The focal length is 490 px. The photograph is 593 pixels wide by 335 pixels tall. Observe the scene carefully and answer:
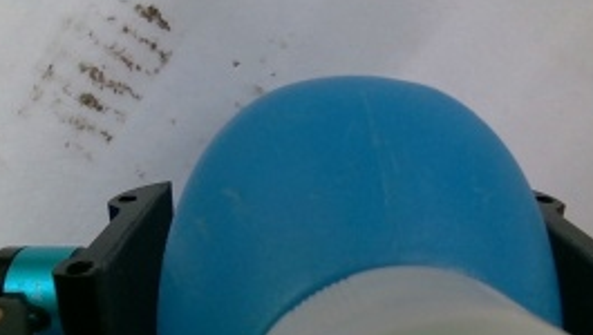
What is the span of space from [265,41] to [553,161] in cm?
14.5

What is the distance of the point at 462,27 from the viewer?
8.77 inches

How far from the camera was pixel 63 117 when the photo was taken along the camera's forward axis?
0.21 meters

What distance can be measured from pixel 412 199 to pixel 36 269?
0.07m

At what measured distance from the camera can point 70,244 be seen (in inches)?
8.28

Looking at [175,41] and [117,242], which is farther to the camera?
[175,41]

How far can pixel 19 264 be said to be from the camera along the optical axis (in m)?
0.10

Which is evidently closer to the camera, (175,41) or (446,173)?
(446,173)

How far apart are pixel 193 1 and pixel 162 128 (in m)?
0.06

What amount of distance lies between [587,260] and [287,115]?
0.214 ft

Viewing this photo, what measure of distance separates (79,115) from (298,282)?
0.17 metres

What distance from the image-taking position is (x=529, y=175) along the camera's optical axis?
0.754 ft

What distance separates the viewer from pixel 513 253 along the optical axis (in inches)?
3.59

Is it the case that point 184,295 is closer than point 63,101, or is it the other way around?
point 184,295

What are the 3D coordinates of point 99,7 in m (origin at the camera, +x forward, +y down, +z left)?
(0.207, -0.067, 0.083)

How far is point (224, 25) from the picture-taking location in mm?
212

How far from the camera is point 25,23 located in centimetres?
20.4

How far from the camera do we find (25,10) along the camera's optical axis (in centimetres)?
20.4

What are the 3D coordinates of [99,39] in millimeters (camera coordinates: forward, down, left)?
(207, -54, 84)

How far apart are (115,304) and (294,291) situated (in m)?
0.04

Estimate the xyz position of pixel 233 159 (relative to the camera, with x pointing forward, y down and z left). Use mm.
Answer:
(94, -1, 12)
